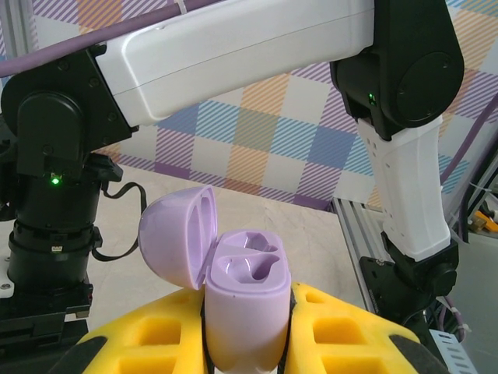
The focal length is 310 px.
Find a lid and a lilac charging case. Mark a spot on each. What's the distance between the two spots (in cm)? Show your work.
Lid: pixel (179, 225), depth: about 7.0 cm
Lilac charging case: pixel (243, 266), depth: about 7.5 cm
Gap in the image plane: about 1.8 cm
Depth gap = 7.5 - 7.0 = 0.5 cm
Straight-line distance = sqrt(gap in the image plane^2 + depth gap^2) = sqrt(1.8^2 + 0.5^2) = 1.9 cm
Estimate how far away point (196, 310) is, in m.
0.07
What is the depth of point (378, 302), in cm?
45.8
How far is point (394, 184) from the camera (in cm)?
30.0
